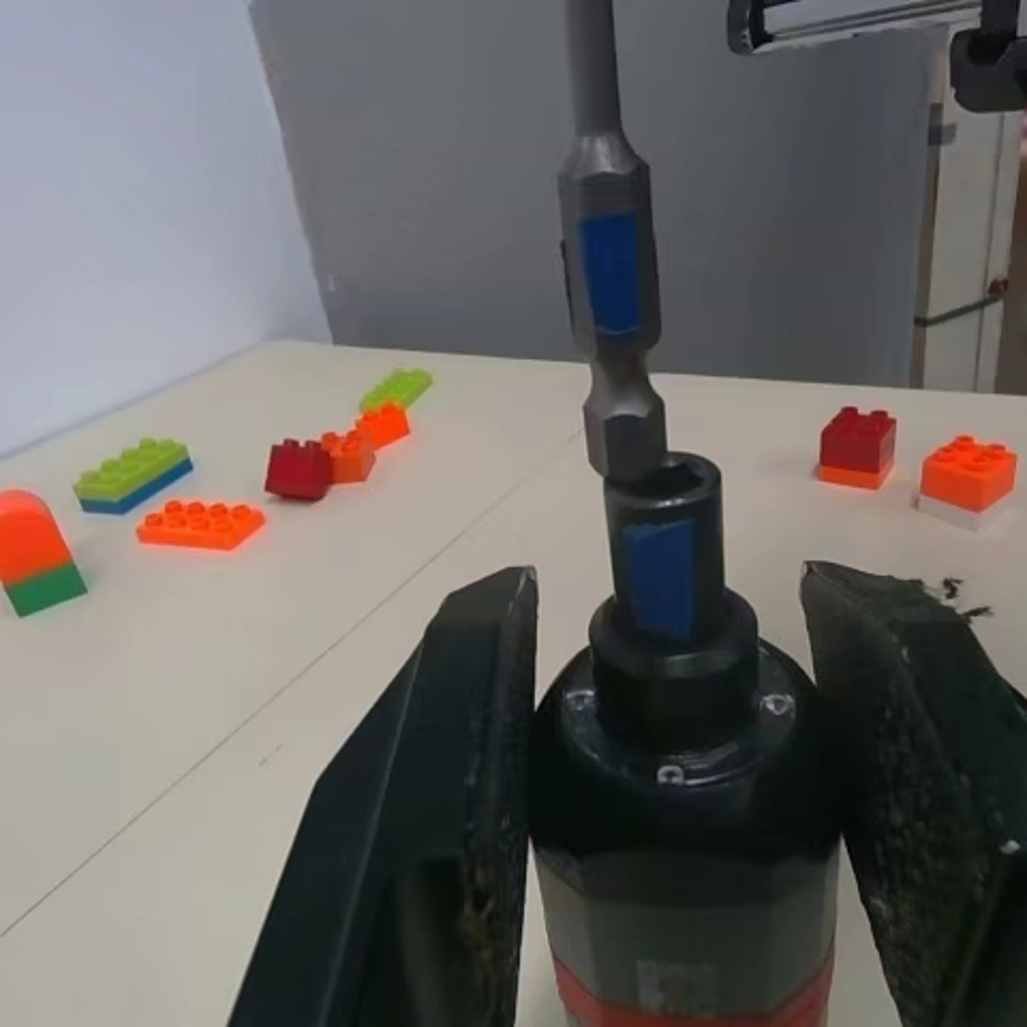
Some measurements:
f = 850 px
estimated width of the small red toy brick near <298, 465>: 3 cm.
farther target (the shaft near <604, 180>, the small red toy brick near <298, 465>): The small red toy brick.
